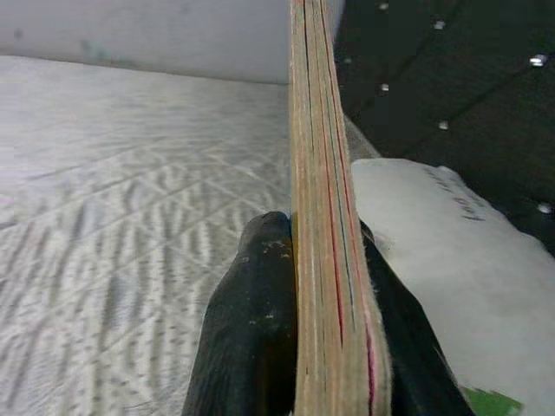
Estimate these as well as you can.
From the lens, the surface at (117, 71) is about 1101 millimetres away.
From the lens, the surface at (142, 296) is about 485 millimetres away.
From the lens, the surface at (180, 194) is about 677 millimetres away.
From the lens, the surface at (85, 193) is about 630 millimetres away.
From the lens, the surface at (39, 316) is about 436 millimetres away.
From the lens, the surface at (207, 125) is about 922 millimetres away.
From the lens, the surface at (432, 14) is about 773 millimetres away.
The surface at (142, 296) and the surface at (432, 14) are 814 millimetres apart.
